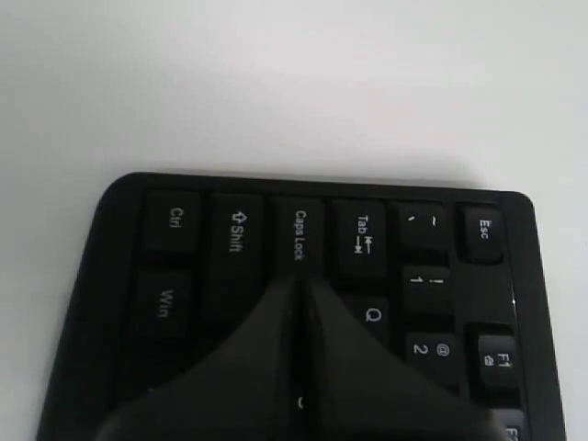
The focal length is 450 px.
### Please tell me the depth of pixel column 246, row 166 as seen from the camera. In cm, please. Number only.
16.2

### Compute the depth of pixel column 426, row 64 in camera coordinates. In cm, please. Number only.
18.4

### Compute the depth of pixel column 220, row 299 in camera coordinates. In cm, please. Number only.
12.8

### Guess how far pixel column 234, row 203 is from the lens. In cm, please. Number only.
13.8

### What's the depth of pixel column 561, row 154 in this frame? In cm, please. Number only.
17.7

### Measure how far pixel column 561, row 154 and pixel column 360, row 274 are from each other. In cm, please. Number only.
10.2

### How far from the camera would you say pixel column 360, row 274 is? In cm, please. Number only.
13.4

